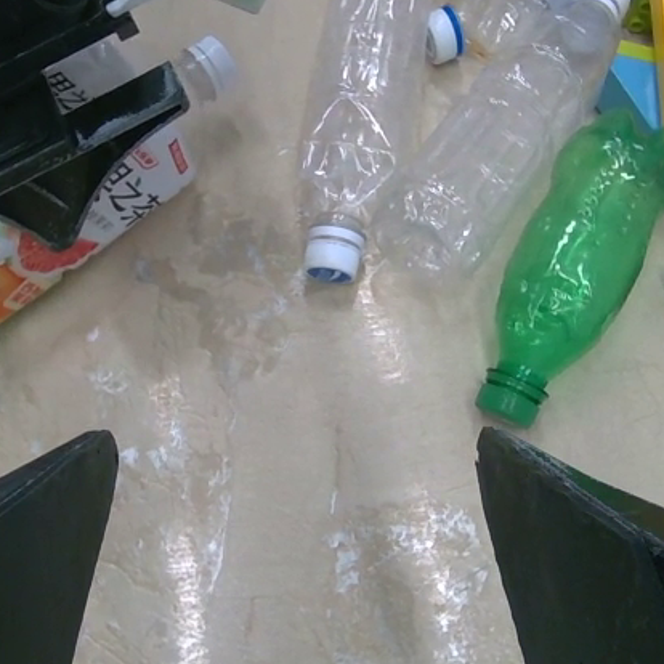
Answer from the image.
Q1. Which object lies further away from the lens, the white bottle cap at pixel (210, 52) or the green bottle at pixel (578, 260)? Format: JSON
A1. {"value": "white bottle cap"}

